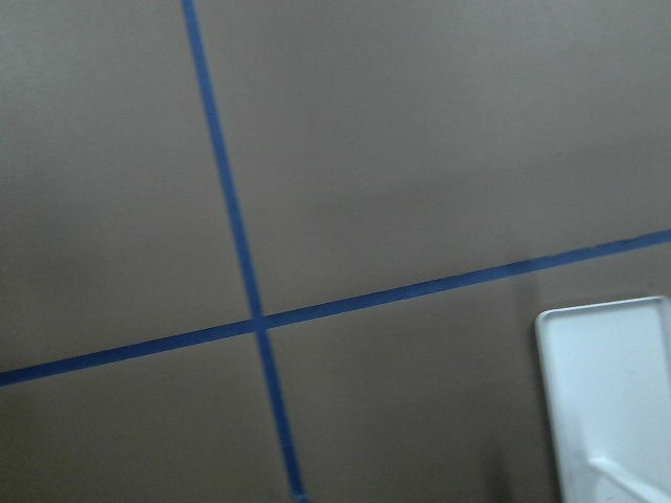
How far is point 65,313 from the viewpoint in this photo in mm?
355

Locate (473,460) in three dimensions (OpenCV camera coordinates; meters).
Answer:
(0.103, 0.155, 0.366)

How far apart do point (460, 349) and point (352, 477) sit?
0.124 metres

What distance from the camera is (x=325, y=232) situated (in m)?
0.366

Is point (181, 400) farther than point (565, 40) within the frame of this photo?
No

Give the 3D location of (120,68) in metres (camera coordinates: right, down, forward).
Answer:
(-0.161, -0.139, 0.363)

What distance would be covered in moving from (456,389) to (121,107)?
0.327 m

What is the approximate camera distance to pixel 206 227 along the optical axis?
36.2 cm

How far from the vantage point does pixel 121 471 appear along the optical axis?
35.3 centimetres

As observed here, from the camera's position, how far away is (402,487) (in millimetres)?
362

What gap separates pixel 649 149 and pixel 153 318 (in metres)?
0.401

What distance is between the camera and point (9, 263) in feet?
1.162

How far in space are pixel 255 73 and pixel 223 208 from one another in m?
0.104

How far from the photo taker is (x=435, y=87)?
0.374 metres

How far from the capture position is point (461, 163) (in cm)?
37.3

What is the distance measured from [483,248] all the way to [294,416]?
19.0 centimetres

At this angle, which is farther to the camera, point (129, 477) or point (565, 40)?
point (565, 40)

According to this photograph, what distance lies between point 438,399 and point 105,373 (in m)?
0.246

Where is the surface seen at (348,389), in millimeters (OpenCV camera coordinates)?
(9, 101, 363)

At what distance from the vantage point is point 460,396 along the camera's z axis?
36.7 centimetres

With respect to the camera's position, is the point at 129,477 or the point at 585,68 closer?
the point at 129,477
